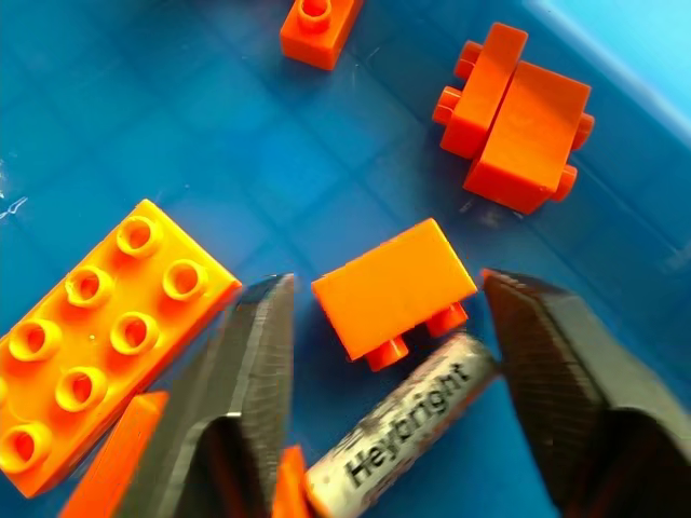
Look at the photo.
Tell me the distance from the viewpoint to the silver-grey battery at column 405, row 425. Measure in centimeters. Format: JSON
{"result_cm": 8.9}
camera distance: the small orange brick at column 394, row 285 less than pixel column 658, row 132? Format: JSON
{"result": true}
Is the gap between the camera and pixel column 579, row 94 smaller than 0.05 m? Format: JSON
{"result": false}
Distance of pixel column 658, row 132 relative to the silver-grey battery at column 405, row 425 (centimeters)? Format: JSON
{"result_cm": 10.6}
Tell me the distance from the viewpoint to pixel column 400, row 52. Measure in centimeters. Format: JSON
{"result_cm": 13.0}
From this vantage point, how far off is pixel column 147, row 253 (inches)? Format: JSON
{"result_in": 4.0}
